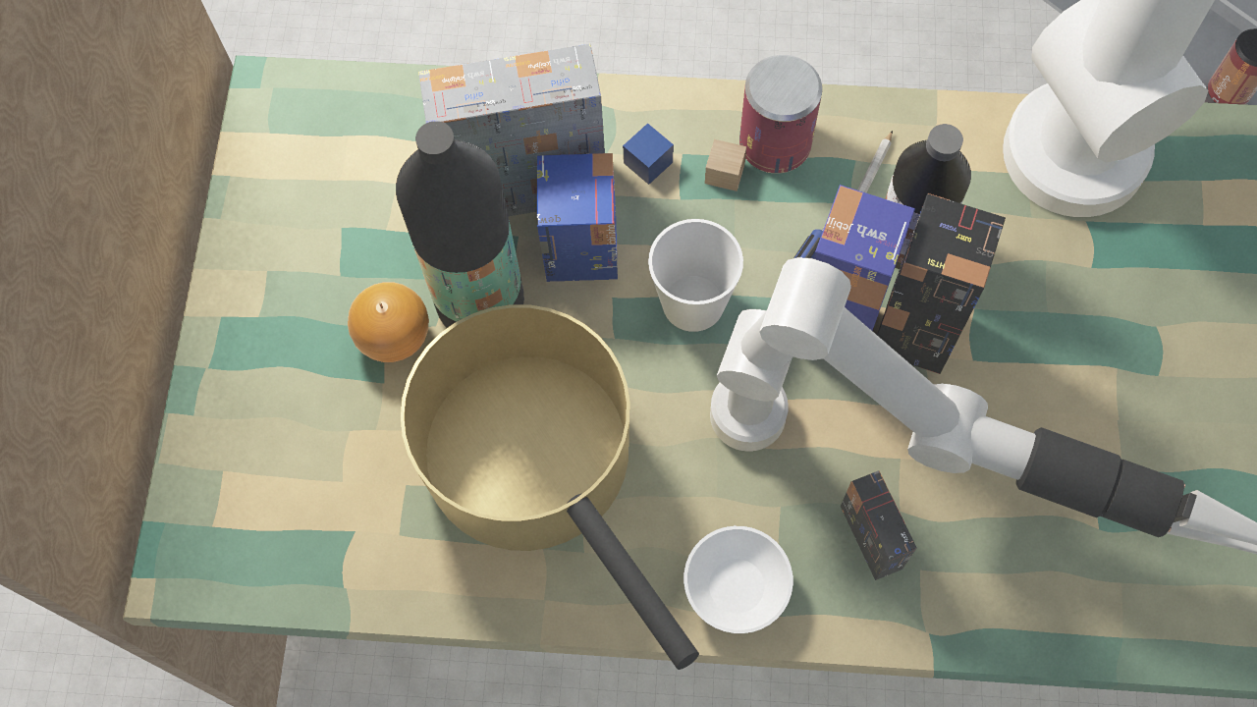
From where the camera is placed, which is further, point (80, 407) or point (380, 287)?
point (380, 287)

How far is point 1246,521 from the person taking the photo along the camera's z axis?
3.815 feet

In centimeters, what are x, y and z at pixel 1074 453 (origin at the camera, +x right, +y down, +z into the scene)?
(37.4, 8.3, 120.0)

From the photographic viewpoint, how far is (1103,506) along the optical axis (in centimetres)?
119.5

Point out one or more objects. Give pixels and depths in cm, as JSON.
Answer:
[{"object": "can", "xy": [780, 113], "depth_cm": 135.8}]

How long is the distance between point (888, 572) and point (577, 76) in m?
0.525

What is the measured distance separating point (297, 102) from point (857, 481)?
70.8cm

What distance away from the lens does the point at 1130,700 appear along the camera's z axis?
1.865m

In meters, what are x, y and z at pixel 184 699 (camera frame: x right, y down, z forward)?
(-0.585, 0.456, 1.887)

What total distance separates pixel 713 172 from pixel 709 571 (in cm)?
39.9

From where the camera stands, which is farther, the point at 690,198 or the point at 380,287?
the point at 690,198

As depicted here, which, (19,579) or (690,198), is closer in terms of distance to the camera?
(19,579)

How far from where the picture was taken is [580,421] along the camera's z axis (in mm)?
1359

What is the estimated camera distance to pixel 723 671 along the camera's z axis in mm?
1888

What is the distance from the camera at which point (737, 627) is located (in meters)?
1.266

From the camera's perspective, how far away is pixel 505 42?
2259 mm

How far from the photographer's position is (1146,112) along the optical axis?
1.265m

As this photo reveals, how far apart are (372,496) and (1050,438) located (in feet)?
2.009
